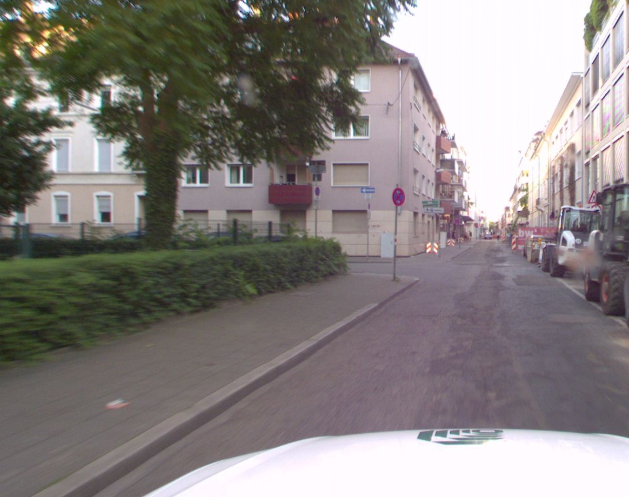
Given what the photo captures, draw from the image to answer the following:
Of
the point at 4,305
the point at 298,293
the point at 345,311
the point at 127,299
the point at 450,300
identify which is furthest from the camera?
the point at 298,293

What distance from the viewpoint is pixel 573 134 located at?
127ft

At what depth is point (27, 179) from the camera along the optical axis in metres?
21.3

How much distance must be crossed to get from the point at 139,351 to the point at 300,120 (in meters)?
9.30

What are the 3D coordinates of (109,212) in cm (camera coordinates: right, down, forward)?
(-1181, -230, 3667)

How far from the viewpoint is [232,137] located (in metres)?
17.5

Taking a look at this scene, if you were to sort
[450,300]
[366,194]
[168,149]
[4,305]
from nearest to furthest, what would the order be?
[4,305] → [450,300] → [168,149] → [366,194]

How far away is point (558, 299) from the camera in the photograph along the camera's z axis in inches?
405

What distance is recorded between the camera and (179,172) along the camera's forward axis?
14.3m

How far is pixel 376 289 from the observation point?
12866mm

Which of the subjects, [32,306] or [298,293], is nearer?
[32,306]

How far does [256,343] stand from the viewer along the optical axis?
7204mm

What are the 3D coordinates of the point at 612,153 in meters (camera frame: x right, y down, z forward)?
(16.24, -5.12, 25.53)

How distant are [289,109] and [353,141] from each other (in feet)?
55.8

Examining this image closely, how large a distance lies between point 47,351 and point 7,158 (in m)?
16.9

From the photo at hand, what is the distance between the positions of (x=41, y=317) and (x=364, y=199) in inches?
996

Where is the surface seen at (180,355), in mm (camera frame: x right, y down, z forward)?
(-1413, 1199, 6696)

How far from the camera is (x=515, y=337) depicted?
681cm

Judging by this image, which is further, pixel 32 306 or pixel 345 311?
pixel 345 311

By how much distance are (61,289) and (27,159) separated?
1562 centimetres

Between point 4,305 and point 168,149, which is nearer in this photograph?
point 4,305

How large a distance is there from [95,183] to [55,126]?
1513cm

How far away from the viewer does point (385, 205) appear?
1215 inches
